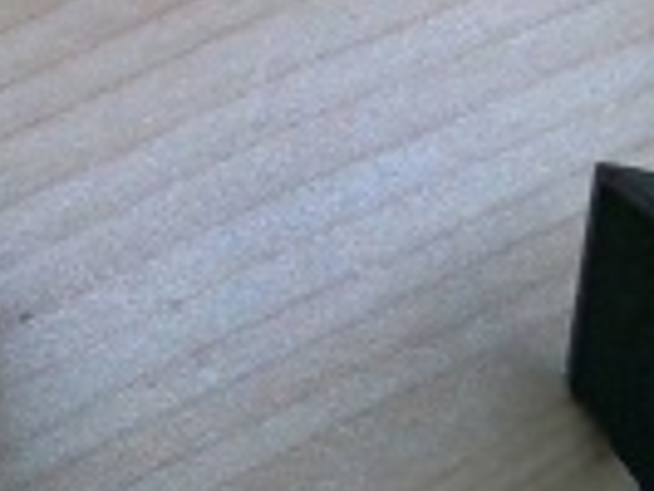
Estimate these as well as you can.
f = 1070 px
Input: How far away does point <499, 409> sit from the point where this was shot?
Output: Roughly 112 mm.
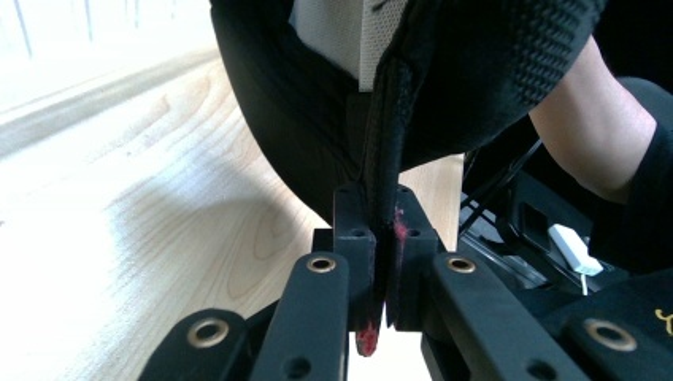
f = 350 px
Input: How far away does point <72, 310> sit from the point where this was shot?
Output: Roughly 154 mm.
